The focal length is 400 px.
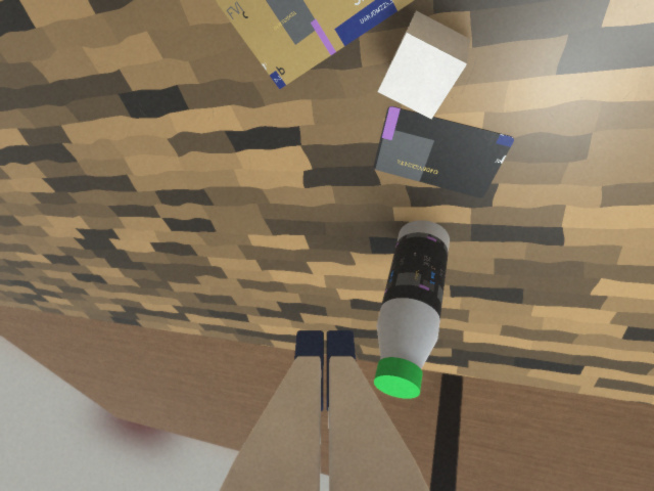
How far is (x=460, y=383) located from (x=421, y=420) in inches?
36.10

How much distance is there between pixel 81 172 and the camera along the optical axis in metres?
0.42

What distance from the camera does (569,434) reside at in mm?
2082

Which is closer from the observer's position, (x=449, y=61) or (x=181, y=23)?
(x=449, y=61)

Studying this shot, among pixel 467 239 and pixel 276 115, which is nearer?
pixel 276 115

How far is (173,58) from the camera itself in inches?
11.45

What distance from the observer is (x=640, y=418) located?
5.882 feet

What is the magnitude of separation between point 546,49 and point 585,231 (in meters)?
0.14

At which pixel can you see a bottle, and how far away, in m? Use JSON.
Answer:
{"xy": [411, 307], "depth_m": 0.273}

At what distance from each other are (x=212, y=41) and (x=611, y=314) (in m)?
0.39

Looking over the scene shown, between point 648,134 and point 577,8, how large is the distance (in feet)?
0.29

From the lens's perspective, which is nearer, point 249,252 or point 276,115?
point 276,115

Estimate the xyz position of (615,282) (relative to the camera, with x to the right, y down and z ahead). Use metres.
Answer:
(0.234, 0.030, 0.320)

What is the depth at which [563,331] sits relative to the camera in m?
0.38

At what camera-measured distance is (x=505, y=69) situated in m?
0.23

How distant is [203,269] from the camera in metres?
0.49

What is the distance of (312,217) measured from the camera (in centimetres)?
36.8

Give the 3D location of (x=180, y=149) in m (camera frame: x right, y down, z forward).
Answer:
(-0.132, -0.086, 0.355)

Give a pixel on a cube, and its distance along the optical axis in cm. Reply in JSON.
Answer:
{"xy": [425, 65], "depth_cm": 21.0}

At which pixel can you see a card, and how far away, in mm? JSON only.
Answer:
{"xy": [440, 151], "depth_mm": 281}
